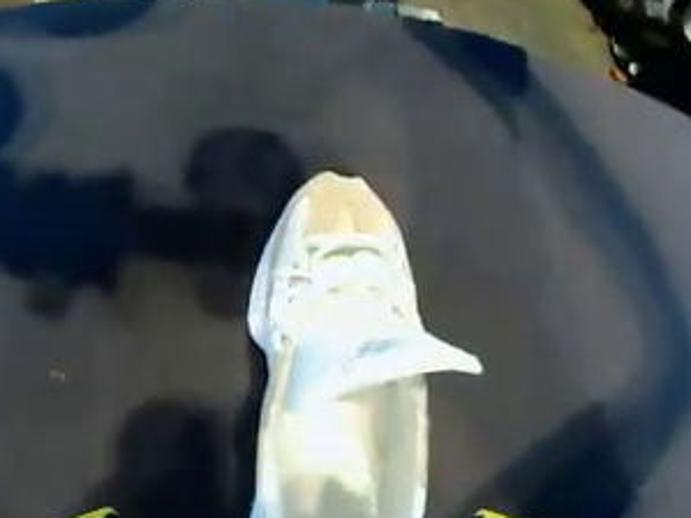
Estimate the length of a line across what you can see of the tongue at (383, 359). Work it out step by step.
Physical size ~ 6.7 cm
Edges: (292, 376), (456, 347)
Size in pixels = sqrt((456 - 292)**2 + (376 - 347)**2) = 167 px
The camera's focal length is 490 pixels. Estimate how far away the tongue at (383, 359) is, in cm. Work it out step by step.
Depth = focal length * physical size / size in pixels = 490 * 6.7 / 167 = 19.7 cm
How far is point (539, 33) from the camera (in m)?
1.609
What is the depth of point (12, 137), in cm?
34.9
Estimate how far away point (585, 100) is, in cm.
45.8
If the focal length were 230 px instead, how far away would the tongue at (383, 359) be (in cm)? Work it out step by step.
Depth = focal length * physical size / size in pixels = 230 * 6.7 / 167 = 9.2 cm
